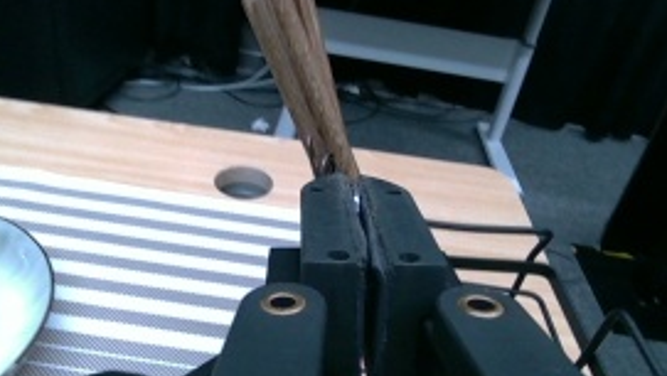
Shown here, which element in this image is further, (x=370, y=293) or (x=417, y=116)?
(x=417, y=116)

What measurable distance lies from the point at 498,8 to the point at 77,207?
1794mm

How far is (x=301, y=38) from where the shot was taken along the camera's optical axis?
0.177 meters

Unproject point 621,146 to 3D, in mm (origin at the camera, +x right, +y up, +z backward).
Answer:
(1141, 165, -2185)

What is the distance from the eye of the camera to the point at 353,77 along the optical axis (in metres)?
2.188

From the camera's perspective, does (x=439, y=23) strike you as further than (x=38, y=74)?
Yes

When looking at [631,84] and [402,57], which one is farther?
[631,84]

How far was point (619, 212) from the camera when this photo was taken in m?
1.349

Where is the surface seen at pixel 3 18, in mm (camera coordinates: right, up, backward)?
(-861, 443, -1356)

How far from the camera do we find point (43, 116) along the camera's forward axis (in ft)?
1.620

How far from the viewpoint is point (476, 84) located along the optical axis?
7.116 feet

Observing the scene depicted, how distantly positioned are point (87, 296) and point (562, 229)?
1544 mm

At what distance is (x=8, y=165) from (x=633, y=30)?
2131 mm

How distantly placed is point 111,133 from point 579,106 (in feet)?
6.796

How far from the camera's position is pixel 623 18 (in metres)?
1.966

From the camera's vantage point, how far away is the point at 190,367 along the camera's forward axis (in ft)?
0.975

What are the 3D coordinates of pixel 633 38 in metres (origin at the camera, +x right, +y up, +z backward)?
(1.081, 0.541, -1.996)

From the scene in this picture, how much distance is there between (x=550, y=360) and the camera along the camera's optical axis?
0.205ft

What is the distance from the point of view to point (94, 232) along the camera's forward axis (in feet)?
1.231

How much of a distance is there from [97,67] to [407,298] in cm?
179.3

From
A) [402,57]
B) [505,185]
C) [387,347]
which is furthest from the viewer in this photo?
[402,57]

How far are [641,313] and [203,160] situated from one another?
1264 millimetres

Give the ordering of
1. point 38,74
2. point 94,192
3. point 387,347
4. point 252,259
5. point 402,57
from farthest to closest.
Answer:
point 402,57
point 38,74
point 94,192
point 252,259
point 387,347
